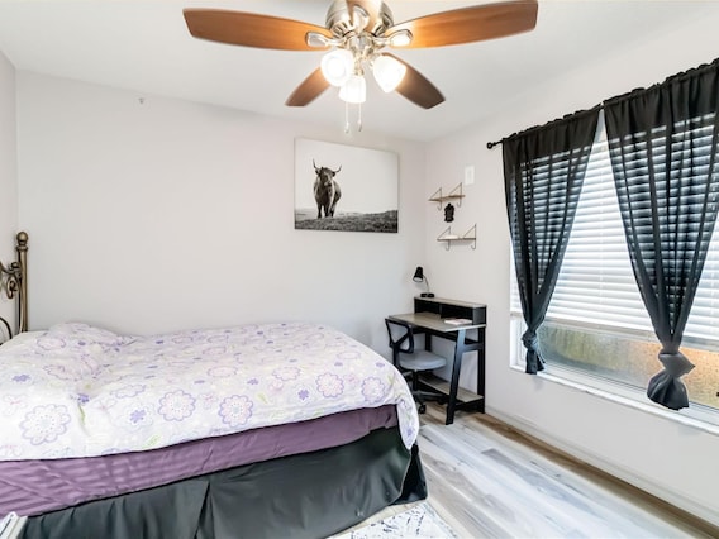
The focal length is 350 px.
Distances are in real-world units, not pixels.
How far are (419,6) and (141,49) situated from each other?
5.41ft

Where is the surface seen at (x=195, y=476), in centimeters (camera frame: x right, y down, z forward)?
(-71, 90, 154)

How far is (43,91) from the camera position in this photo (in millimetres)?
2414

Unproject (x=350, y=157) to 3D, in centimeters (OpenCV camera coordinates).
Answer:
(-9, -108, 341)

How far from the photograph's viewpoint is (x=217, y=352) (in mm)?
2199

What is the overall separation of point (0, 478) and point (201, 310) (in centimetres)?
166

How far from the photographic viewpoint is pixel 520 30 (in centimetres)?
141

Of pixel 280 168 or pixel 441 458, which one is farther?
pixel 280 168

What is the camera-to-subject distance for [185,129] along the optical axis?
110 inches

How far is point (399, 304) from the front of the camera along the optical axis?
3726 millimetres

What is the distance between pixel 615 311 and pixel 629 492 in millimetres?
1040

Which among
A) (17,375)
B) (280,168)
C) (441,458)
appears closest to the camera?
(17,375)

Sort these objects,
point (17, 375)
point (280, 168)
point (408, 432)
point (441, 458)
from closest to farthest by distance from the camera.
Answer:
1. point (17, 375)
2. point (408, 432)
3. point (441, 458)
4. point (280, 168)

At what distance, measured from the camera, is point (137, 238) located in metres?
2.68

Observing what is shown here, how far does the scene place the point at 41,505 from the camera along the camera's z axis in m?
1.30

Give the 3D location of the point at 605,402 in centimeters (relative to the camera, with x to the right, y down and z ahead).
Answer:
(156, 84, 221)

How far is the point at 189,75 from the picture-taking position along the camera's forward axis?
241cm

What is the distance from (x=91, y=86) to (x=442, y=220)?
10.0 feet

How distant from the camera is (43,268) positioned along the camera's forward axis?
244 cm

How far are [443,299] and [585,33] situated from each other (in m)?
2.32

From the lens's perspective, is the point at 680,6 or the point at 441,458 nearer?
the point at 680,6

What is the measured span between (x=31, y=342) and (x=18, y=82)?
5.81 ft

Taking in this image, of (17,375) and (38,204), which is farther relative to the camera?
(38,204)
